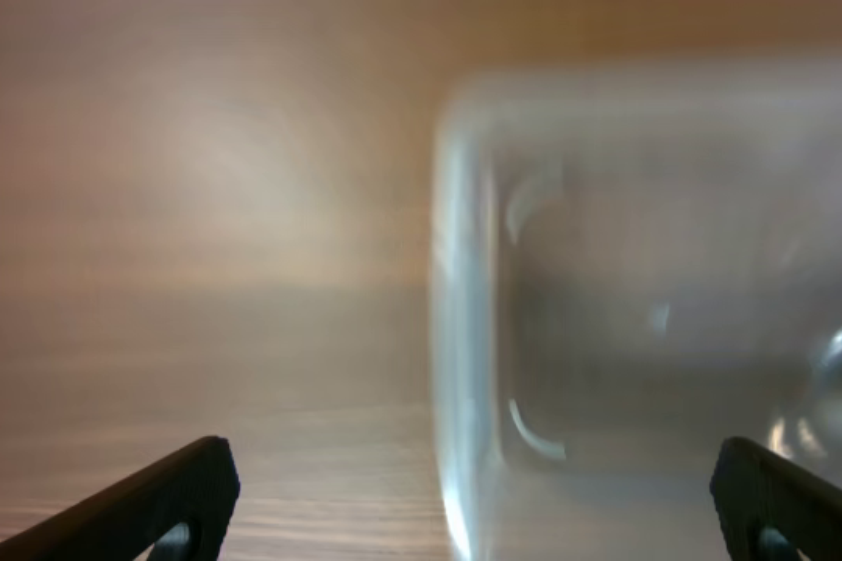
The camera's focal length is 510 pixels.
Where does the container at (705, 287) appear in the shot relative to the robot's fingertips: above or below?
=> above
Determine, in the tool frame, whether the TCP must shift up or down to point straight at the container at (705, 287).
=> down
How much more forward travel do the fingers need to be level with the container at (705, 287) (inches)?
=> 6.2 in
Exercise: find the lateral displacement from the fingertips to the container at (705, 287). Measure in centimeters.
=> 11.4 cm right
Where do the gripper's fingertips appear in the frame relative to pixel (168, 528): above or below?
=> above
